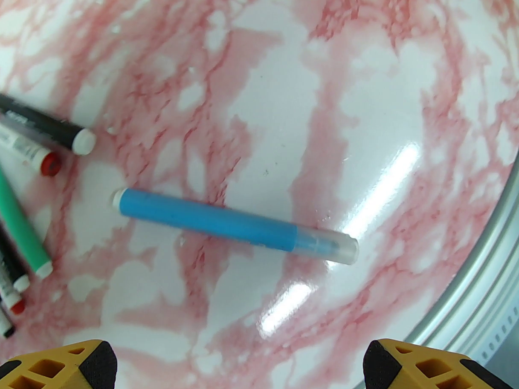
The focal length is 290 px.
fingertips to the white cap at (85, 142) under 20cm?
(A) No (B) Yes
(B) Yes
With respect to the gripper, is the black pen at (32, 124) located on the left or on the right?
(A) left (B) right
(A) left
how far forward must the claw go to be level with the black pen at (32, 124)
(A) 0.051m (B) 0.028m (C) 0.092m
(C) 0.092m
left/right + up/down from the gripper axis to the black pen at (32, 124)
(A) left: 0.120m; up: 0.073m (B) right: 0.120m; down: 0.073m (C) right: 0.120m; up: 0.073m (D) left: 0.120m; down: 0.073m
(A) left: 0.120m; up: 0.073m
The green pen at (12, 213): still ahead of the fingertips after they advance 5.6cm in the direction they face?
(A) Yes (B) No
(A) Yes
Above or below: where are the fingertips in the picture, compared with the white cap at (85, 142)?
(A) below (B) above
(A) below
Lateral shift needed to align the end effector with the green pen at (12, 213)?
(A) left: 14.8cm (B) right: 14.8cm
(A) left: 14.8cm
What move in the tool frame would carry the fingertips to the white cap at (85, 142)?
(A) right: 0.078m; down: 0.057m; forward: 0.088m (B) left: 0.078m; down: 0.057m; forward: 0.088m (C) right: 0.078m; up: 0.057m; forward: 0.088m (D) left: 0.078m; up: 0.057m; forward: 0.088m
(D) left: 0.078m; up: 0.057m; forward: 0.088m
